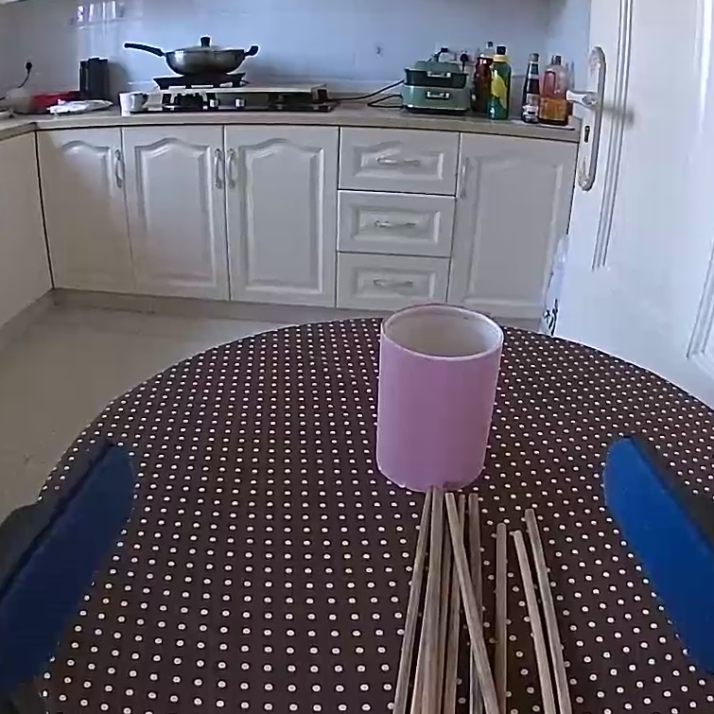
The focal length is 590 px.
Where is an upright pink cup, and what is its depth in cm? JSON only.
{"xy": [439, 399], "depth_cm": 34.6}
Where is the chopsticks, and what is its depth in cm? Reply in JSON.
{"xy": [475, 687], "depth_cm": 22.4}
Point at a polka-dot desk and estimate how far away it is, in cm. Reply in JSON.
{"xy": [224, 498], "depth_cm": 37.2}
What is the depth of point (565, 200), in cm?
187.9
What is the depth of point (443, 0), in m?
2.118
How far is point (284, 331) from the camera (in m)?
0.610
